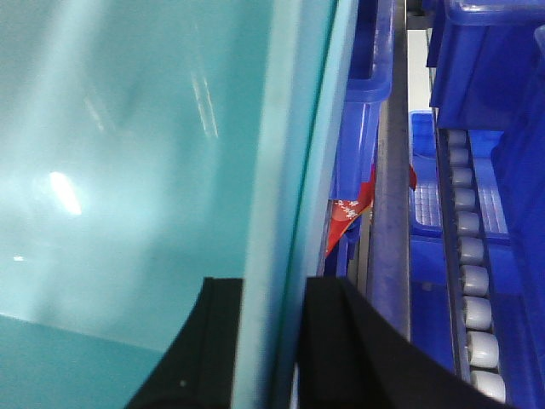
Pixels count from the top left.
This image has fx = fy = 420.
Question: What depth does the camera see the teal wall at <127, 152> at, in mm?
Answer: The camera's distance to the teal wall at <127, 152> comes out to 220 mm.

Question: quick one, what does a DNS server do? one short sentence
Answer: It translates domain names into IP addresses.

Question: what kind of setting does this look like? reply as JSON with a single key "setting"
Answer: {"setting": "storage area with plastic bins and roller rails"}

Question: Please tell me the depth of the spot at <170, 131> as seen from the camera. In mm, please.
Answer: The estimated depth of the spot at <170, 131> from the camera is 219 mm.

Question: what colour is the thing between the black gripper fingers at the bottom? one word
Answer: Teal

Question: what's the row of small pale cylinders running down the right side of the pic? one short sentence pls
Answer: It looks like a strip of small rollers set in a metal rail.

